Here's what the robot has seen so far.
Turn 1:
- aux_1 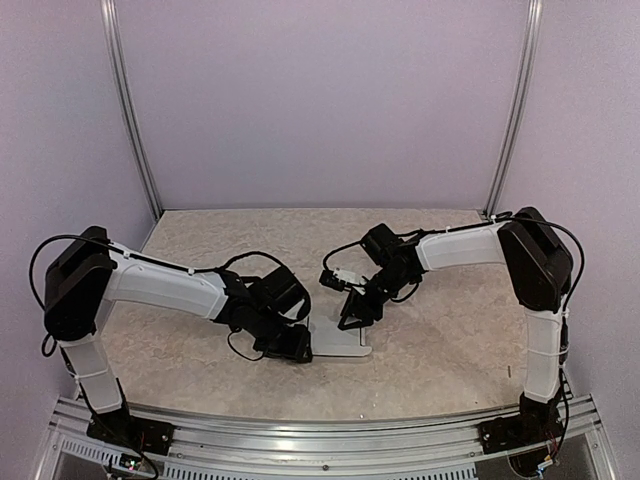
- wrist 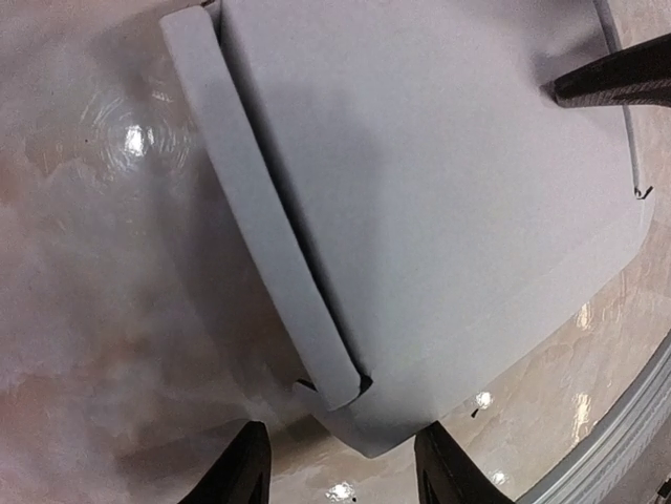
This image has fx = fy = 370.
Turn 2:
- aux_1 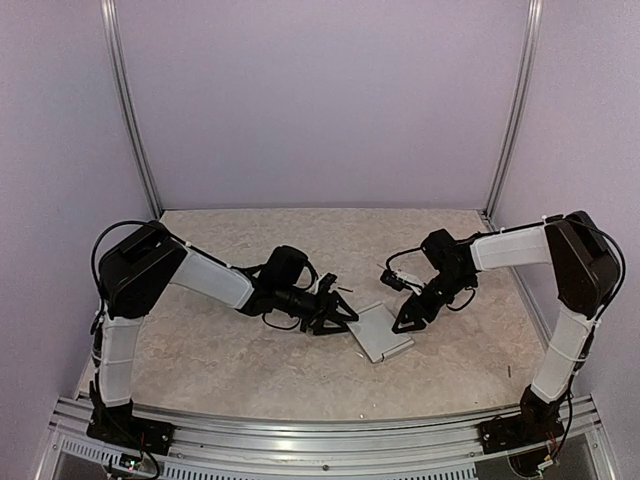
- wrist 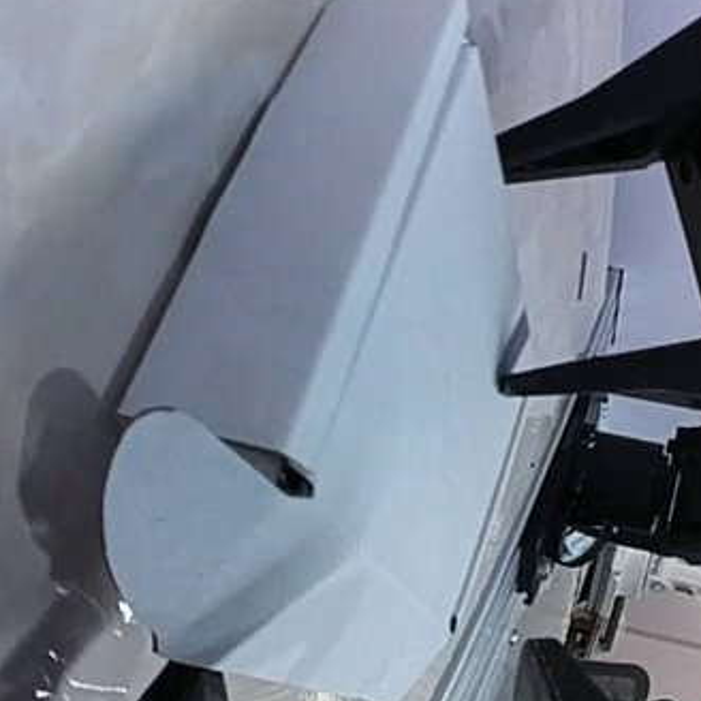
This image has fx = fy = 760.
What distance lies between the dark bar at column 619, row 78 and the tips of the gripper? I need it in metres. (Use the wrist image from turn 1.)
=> 0.112 m.
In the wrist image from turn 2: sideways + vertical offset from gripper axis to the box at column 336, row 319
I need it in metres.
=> 0.004 m to the left, 0.045 m up.
